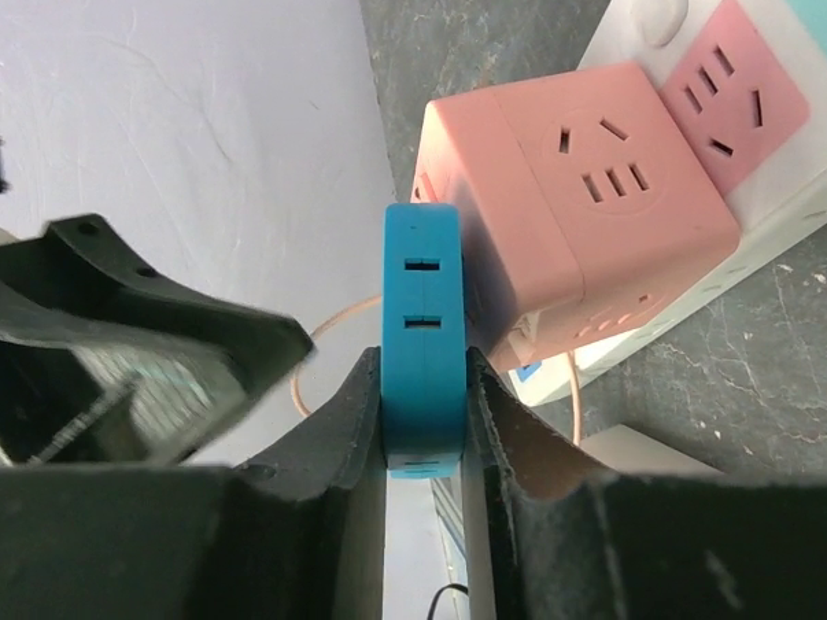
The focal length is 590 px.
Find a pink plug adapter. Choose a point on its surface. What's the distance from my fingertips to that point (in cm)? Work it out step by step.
Where the fingertips would meet: at (426, 359), depth ≈ 15.0 cm
Pink plug adapter: at (600, 225), depth ≈ 13.0 cm
Ahead = object depth - fingertip depth = 13.0 - 15.0 = -2.0 cm
Right of the fingertips ≈ 3.8 cm
Down from the fingertips ≈ -3.1 cm
Distance = √(ahead² + right² + down²) = √((-2.0)² + 3.8² + (-3.1)²) = 5.3 cm
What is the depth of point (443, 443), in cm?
11.7
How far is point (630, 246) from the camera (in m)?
0.13
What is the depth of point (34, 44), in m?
0.51
